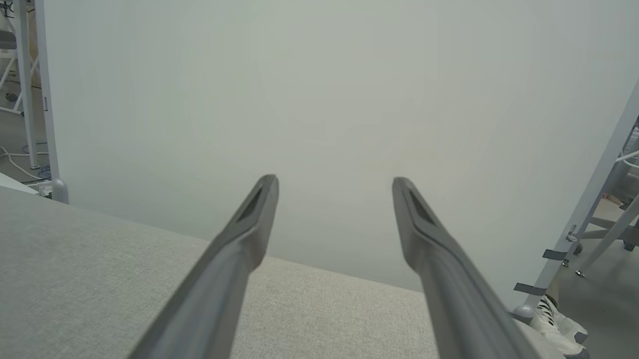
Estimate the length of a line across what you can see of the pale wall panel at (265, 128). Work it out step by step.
Real size: about 122.0 cm
Edge pixels: (54, 128), (629, 128)
Size in the image = 629 - 54 = 575 px
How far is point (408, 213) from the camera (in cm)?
8.9
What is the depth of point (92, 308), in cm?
28.3
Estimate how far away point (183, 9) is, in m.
0.548
